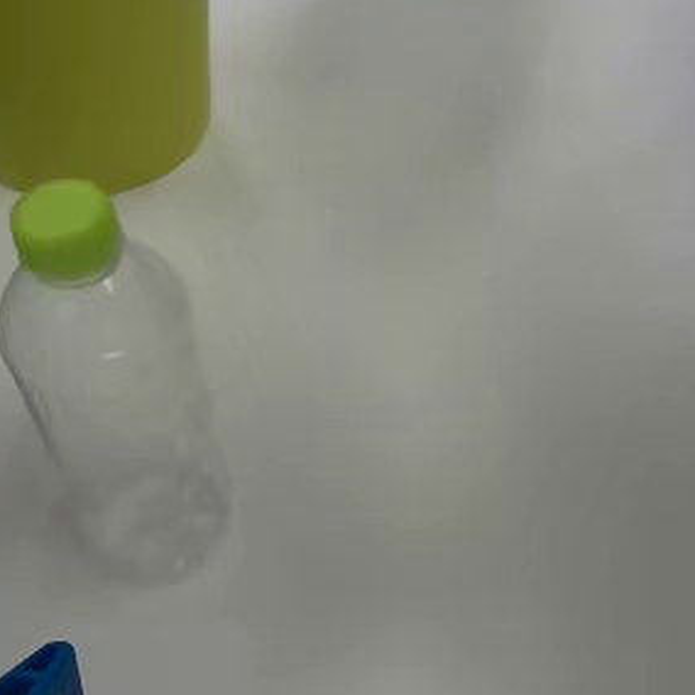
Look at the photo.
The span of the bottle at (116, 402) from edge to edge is 6 centimetres.
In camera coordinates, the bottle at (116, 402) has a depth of 33 centimetres.
